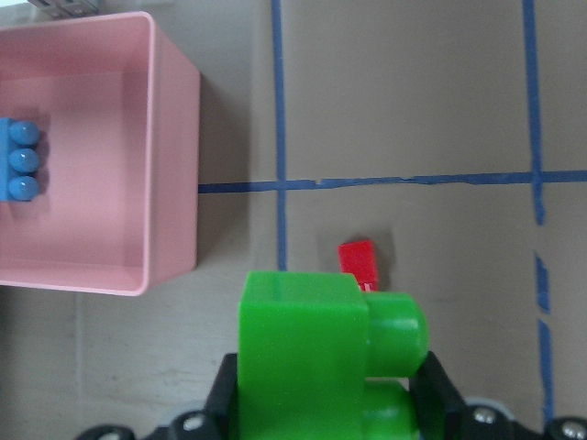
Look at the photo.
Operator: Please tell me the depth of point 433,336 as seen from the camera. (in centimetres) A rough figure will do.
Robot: approx. 40 centimetres
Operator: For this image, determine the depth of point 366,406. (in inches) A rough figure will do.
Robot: approx. 5 inches
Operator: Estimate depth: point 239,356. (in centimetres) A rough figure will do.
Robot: approx. 13 centimetres
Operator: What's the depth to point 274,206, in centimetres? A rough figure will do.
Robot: approx. 44 centimetres
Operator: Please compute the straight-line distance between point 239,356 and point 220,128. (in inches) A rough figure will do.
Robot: approx. 14 inches
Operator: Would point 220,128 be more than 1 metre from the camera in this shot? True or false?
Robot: false
